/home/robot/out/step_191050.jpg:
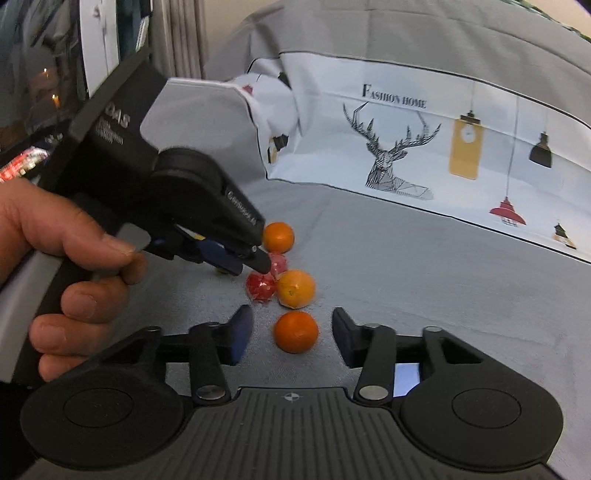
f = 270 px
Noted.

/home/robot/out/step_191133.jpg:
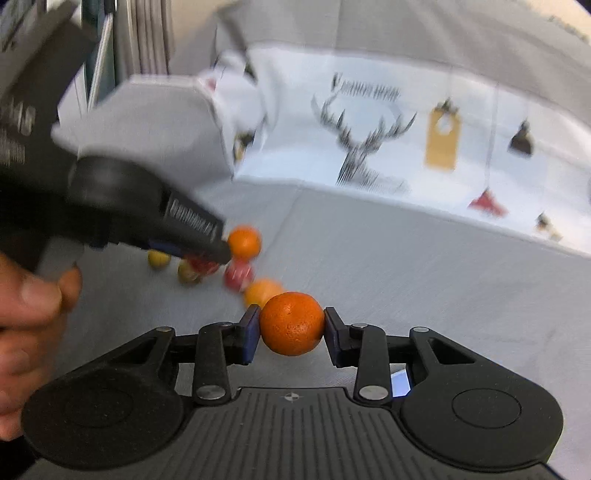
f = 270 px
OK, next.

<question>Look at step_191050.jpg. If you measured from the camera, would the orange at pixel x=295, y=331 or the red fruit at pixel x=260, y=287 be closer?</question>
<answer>orange</answer>
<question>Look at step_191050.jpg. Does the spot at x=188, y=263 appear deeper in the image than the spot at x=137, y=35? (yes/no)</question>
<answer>No</answer>
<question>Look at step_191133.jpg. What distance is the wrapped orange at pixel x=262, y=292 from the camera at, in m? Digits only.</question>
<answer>0.237</answer>
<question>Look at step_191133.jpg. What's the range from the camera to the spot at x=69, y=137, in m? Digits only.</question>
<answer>0.206</answer>
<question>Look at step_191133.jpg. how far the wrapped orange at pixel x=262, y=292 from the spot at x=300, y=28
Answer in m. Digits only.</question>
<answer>0.515</answer>
